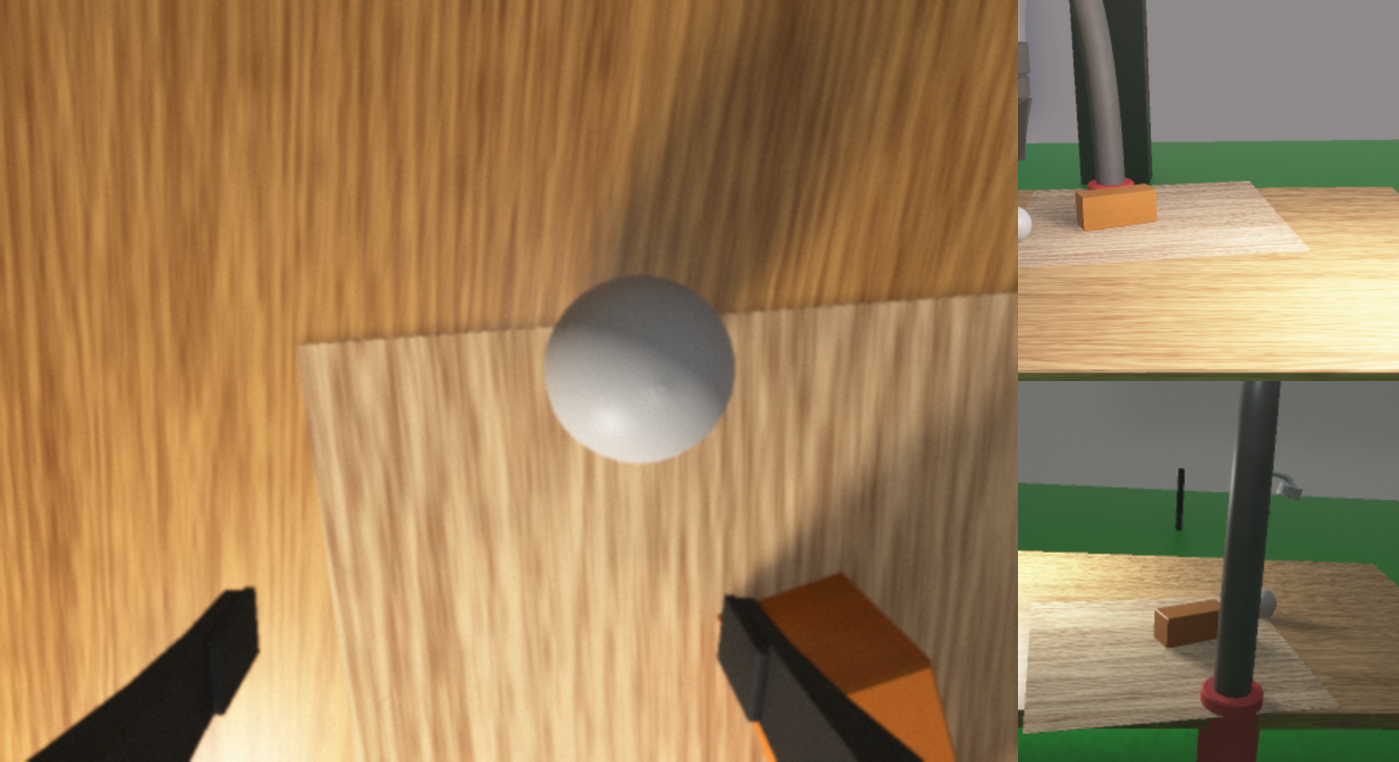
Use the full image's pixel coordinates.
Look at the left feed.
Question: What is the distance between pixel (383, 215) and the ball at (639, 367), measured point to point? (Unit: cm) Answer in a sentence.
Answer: The real-world distance between pixel (383, 215) and the ball at (639, 367) is approximately 10.2 cm.

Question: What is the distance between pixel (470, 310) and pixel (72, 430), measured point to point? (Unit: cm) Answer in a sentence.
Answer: The real-world distance between pixel (470, 310) and pixel (72, 430) is approximately 14.6 cm.

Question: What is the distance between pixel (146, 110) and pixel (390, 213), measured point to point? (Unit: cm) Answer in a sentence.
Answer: The real-world distance between pixel (146, 110) and pixel (390, 213) is approximately 8.2 cm.

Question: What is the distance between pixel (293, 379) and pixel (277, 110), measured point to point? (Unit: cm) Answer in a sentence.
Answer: The real-world distance between pixel (293, 379) and pixel (277, 110) is approximately 8.8 cm.

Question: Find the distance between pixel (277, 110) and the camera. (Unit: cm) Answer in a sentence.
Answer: Measured from the camera, pixel (277, 110) is 21.1 cm away.

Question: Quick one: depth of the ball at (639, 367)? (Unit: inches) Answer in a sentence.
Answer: The distance from the camera to the ball at (639, 367) is 6.9 in.

